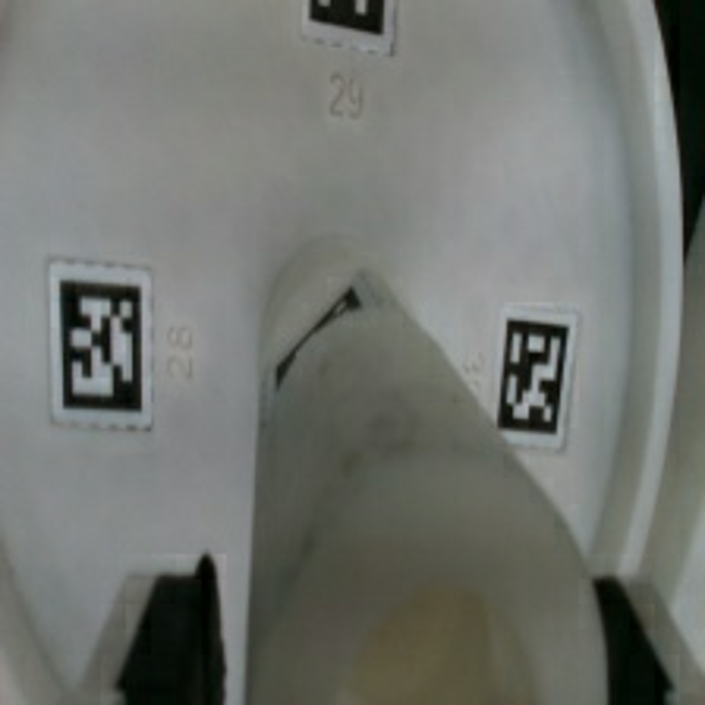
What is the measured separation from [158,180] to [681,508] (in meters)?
0.161

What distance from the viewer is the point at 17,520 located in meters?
0.137

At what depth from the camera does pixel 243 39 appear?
0.130m

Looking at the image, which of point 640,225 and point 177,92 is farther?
point 640,225

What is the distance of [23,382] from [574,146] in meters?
0.159

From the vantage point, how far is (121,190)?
130mm

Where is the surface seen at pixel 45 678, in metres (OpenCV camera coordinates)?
(-0.088, 0.053, 0.141)

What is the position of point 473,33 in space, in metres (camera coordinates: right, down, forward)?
(0.033, -0.050, 0.140)

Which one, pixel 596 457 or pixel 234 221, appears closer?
pixel 234 221

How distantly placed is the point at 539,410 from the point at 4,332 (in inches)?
6.06

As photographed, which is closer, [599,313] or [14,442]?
[14,442]

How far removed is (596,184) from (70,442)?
158 mm

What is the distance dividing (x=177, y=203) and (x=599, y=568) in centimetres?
14.5

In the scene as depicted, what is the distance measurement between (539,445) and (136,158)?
0.422 ft

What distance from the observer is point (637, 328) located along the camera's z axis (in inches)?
6.17

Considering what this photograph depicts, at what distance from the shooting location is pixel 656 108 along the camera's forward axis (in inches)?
5.48

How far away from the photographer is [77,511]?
14.0 centimetres

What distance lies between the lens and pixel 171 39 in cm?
12.7

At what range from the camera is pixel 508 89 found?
0.472 ft

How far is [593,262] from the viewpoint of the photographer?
6.10 inches

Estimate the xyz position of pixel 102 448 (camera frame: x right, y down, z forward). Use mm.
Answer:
(-71, 16, 139)
